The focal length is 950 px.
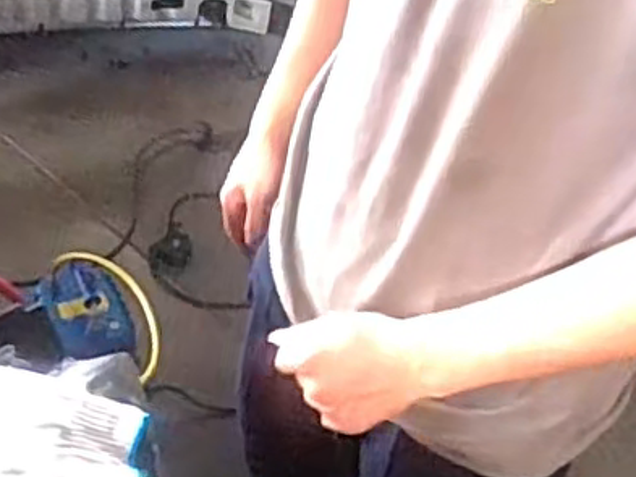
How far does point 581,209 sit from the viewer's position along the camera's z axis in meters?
0.661

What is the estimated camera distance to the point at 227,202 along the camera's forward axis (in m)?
1.023

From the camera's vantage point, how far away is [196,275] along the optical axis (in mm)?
1922

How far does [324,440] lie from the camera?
1.426m

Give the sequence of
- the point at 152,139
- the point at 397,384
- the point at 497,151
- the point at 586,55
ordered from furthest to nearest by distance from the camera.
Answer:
the point at 152,139, the point at 397,384, the point at 497,151, the point at 586,55

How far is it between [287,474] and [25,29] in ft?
4.217

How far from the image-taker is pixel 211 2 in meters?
2.339

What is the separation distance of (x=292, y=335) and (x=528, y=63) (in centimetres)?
27.9

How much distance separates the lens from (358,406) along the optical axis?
72.8cm

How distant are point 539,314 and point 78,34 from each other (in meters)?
1.808

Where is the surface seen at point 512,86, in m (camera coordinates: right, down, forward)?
(0.120, -0.095, 0.610)

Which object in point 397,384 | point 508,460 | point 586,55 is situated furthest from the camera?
point 508,460

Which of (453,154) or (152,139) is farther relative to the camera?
(152,139)

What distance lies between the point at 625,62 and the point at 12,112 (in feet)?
6.075

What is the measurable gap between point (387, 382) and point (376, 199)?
0.136 m

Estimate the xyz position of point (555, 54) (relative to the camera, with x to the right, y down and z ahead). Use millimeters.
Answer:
(140, -110, 582)

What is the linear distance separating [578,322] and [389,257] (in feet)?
0.531

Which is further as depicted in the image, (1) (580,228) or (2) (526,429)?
(2) (526,429)

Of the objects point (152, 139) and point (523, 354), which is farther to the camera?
point (152, 139)

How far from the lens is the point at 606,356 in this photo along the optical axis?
0.623 meters

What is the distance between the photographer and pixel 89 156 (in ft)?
6.867

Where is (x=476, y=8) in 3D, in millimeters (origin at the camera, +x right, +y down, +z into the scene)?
(99, -144, 608)

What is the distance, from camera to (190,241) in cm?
192.1
